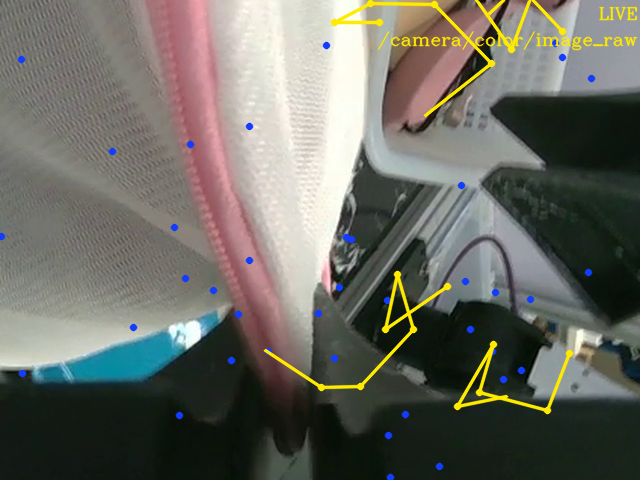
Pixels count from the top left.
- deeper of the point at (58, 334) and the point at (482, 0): The point at (482, 0)
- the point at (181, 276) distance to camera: 13.8 cm
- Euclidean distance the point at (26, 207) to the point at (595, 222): 20.6 cm
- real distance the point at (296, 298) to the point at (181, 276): 4.3 cm
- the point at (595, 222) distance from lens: 23.7 cm
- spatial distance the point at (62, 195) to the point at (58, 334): 4.2 cm
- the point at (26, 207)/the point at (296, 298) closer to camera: The point at (296, 298)
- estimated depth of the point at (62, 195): 13.4 cm
